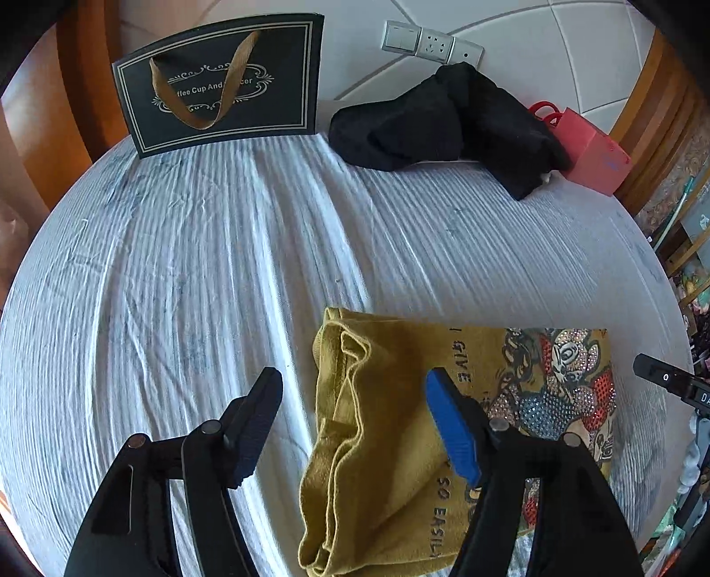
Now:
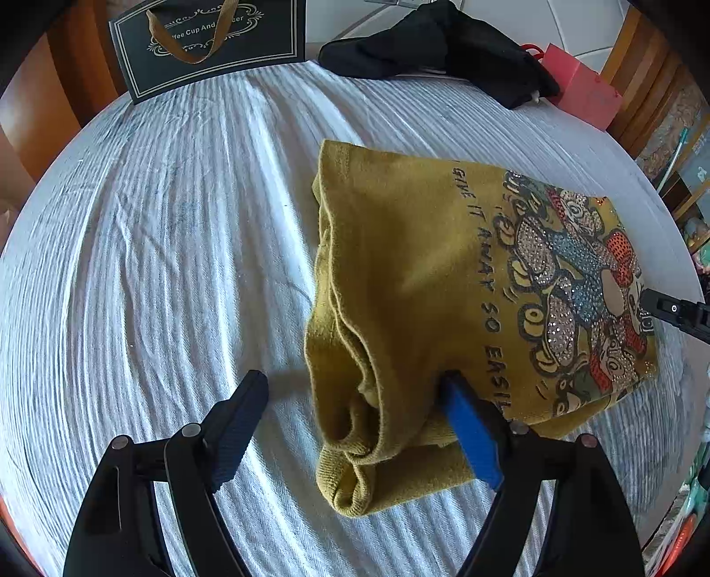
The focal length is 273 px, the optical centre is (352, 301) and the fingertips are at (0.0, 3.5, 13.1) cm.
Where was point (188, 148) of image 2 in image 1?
[193, 257]
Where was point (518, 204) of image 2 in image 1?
[505, 378]
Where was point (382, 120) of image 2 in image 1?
[386, 242]
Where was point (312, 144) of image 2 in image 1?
[315, 279]
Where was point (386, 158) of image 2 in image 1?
[392, 330]
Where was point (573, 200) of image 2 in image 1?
[571, 340]
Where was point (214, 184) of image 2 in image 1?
[221, 319]
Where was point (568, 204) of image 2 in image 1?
[561, 350]
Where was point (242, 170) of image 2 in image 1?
[246, 306]
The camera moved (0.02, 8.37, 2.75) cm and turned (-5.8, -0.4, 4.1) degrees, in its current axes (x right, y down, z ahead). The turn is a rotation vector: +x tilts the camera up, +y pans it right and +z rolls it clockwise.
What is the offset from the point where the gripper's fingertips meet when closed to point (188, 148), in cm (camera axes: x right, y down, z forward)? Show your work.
In image 1: (193, 257)
Lens distortion: too large to triangulate
Depth ≈ 17.8 cm
Right of the camera ≈ -14.3 cm
Down from the camera ≈ -13.3 cm
From the fingertips = (right, down, depth) - fingertips = (-14.3, -13.3, 17.8) - (0.0, 3.5, 13.1) = (-14.3, -16.8, 4.7) cm
Would the fingertips close on that exact spot? no
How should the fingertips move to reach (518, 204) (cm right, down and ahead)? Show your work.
In image 1: (505, 378)
Lens distortion: too large to triangulate
Depth ≈ 14.0 cm
Right of the camera ≈ 10.4 cm
Down from the camera ≈ -6.1 cm
From the fingertips = (right, down, depth) - fingertips = (10.4, -6.1, 14.0) - (0.0, 3.5, 13.1) = (10.4, -9.6, 0.9) cm
Would the fingertips close on that exact spot? no
